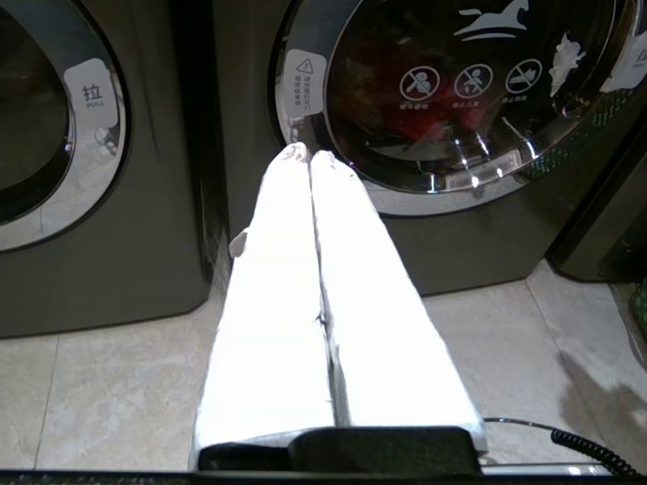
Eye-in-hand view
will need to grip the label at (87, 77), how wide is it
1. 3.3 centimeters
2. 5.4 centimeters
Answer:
2
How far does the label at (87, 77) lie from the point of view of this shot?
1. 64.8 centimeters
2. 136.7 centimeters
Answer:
1
